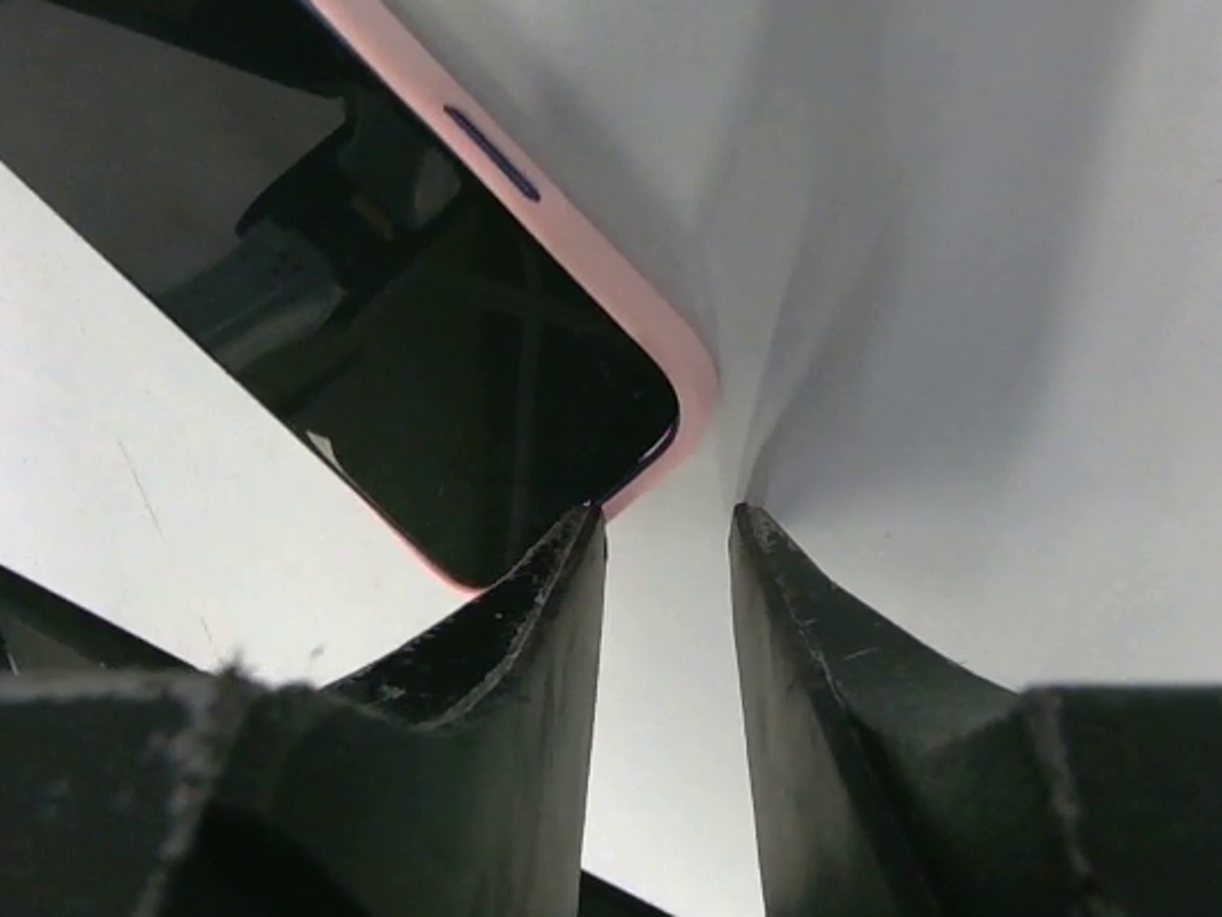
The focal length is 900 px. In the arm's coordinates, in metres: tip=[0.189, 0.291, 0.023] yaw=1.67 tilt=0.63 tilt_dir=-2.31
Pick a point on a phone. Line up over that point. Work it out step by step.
Phone: pixel (412, 293)
Where the gripper would land: (693, 498)
Error right in the image ~ -0.045 m
Error up in the image ~ 0.036 m
Image right, in the arm's axes = (cos(yaw), sin(yaw)) = (cos(1.67), sin(1.67)) = (-0.099, 0.995)
Image up, in the arm's axes = (-sin(yaw), cos(yaw)) = (-0.995, -0.099)
Move = error right * image right + error up * image up = -0.045 * (-0.099, 0.995) + 0.036 * (-0.995, -0.099) = (-0.031, -0.048) m
Goal = tip + move = (0.189, 0.291) + (-0.031, -0.048) = (0.158, 0.243) m
Distance to move = sqrt((-0.031)**2 + (-0.048)**2) = 0.057 m
Lined up to begin with (within 0.02 m)? 0.057 >= 0.02, so no
